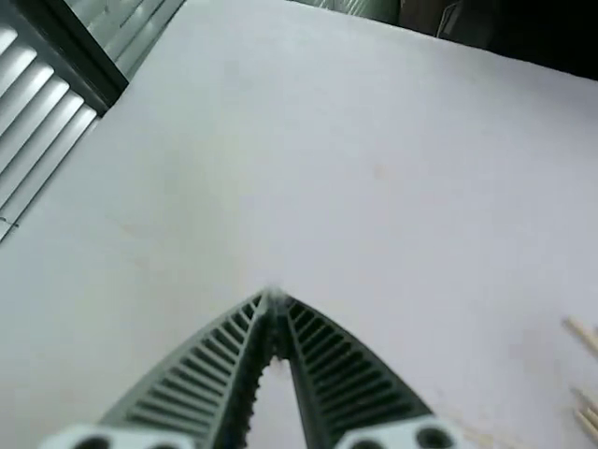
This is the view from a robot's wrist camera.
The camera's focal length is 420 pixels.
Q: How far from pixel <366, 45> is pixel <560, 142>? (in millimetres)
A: 210
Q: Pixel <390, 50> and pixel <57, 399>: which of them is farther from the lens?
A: pixel <390, 50>
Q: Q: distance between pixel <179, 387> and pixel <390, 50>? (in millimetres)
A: 427
